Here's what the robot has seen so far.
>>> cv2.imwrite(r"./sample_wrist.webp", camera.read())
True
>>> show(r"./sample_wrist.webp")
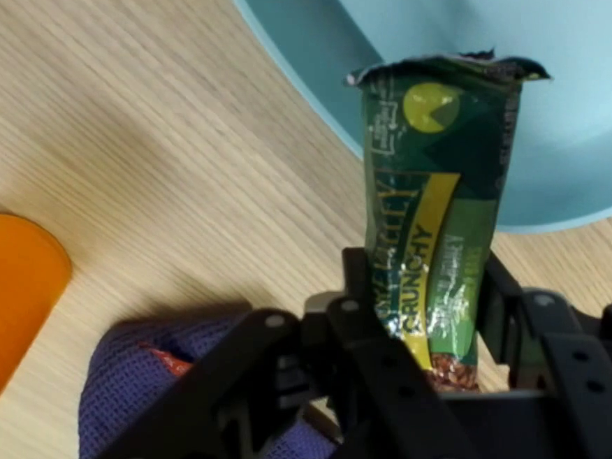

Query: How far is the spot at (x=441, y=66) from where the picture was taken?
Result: 11.5 cm
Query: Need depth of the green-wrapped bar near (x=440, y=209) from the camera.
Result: 13.1 cm
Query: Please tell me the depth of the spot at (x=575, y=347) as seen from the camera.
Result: 9.7 cm
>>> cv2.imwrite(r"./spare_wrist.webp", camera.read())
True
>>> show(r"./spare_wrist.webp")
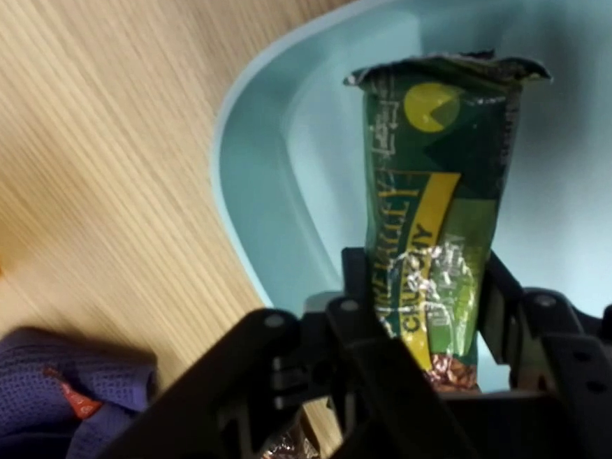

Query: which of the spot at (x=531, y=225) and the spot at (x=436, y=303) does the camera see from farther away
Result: the spot at (x=531, y=225)
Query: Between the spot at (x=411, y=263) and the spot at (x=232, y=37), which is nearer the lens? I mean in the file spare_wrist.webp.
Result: the spot at (x=411, y=263)
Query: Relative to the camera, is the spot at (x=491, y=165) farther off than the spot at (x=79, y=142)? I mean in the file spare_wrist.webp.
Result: no
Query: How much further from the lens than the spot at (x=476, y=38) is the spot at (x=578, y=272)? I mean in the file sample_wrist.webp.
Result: 5.4 cm
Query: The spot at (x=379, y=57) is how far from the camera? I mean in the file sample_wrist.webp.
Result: 18.5 cm
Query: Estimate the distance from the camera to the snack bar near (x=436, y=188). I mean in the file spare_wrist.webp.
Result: 12.9 cm
